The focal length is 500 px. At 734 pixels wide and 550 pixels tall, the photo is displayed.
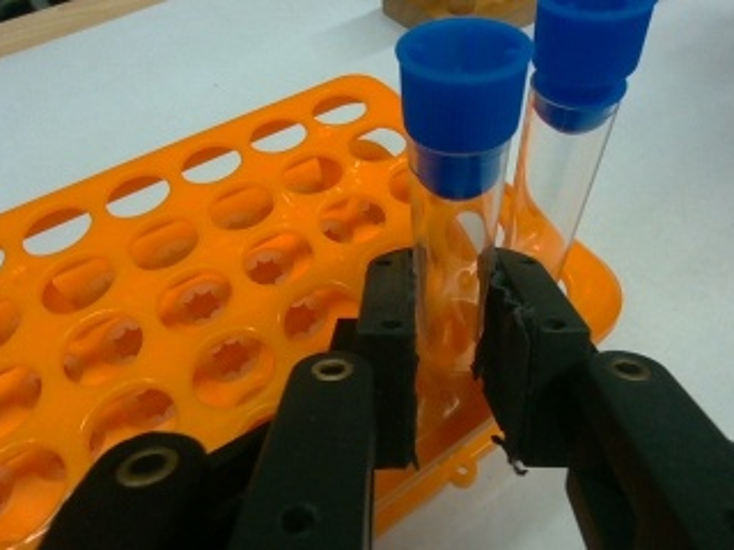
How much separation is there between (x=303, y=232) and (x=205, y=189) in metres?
0.04

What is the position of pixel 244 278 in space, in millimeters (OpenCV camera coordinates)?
(-30, 1, 126)

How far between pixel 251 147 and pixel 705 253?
167mm

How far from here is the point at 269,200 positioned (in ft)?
0.47

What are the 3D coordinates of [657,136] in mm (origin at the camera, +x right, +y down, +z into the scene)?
(132, -63, 217)

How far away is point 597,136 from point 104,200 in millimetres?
132

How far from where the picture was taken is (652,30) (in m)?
0.27

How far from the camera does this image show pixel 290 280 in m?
0.13

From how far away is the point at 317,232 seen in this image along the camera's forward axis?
0.437ft

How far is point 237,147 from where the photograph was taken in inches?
6.19

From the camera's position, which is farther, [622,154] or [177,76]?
[177,76]

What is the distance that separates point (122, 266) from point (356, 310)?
0.06m

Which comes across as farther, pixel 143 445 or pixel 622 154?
pixel 622 154

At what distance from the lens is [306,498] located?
0.166ft

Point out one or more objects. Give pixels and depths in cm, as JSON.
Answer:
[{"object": "orange rack", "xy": [145, 310], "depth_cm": 12.3}]

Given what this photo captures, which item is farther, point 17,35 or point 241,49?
point 17,35

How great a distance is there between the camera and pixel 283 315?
0.12 metres

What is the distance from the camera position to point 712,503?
0.150 feet
